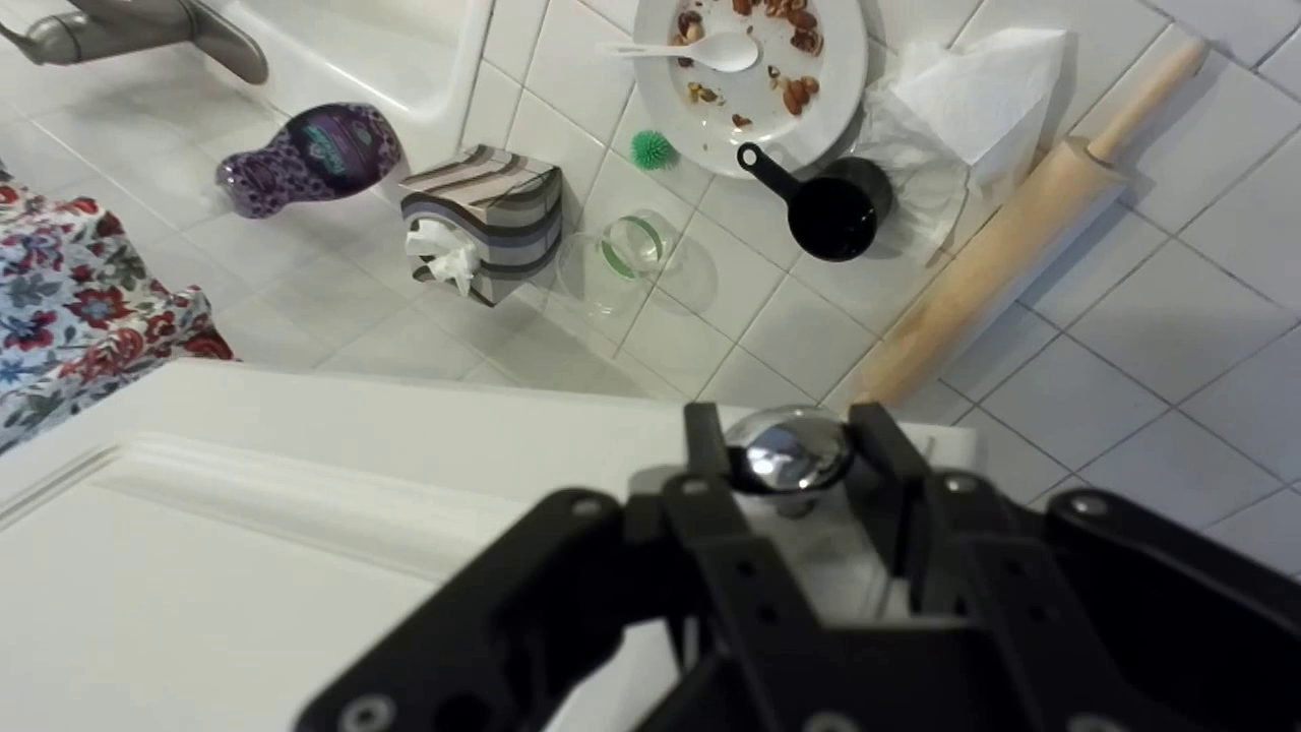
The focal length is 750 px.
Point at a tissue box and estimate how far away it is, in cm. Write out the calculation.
Pixel: (490, 191)
Edge pixels: (449, 162), (546, 265)
Apparent size = sqrt((546 - 449)^2 + (265 - 162)^2) = 141 px
True size: about 14.9 cm
Depth = focal length * true size / apparent size = 750 * 14.9 / 141 = 79.3 cm
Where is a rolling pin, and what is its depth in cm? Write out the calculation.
Pixel: (1072, 186)
Edge pixels: (1009, 199), (1062, 252)
Apparent size = sqrt((1062 - 1009)^2 + (252 - 199)^2) = 75 px
True size: about 5.6 cm
Depth = focal length * true size / apparent size = 750 * 5.6 / 75 = 56.0 cm
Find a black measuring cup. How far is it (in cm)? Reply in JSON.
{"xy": [842, 201], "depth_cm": 61.9}
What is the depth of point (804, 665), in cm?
7.8
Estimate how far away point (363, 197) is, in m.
0.957
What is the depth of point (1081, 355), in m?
0.657
